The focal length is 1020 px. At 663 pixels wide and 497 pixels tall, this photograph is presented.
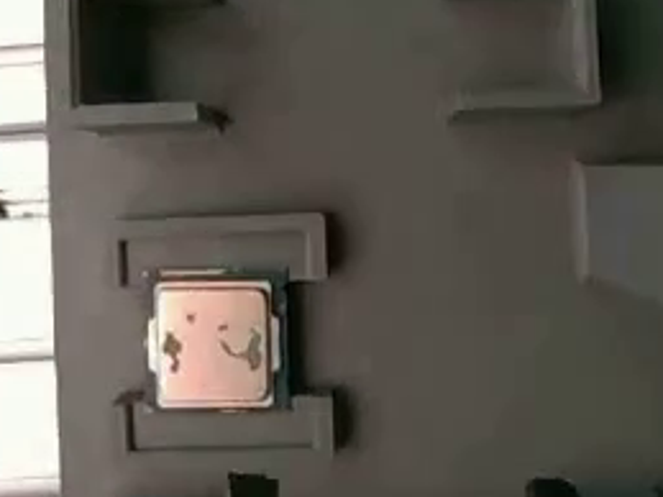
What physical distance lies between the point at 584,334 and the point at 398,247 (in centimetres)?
5.5

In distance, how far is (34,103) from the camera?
28.0 cm

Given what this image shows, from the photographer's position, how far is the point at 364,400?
0.28m

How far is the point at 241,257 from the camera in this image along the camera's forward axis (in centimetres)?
26.6

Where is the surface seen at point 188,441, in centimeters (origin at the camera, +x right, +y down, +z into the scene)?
(-3.7, 4.9, 27.1)

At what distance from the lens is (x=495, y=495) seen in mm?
280

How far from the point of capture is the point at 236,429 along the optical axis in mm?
270

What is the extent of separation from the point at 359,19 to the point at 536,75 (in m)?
0.05

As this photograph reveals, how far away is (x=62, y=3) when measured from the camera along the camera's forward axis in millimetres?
231

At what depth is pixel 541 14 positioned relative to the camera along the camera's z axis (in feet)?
0.87

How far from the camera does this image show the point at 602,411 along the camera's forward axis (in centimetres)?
27.8

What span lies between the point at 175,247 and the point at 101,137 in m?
0.04

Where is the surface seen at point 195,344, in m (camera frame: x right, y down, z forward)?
(-0.035, 0.024, 0.264)

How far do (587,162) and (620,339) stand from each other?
0.158 feet

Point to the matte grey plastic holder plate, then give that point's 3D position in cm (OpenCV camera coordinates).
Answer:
[459,267], at (3.4, 0.5, 27.4)

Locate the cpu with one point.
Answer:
(216, 344)
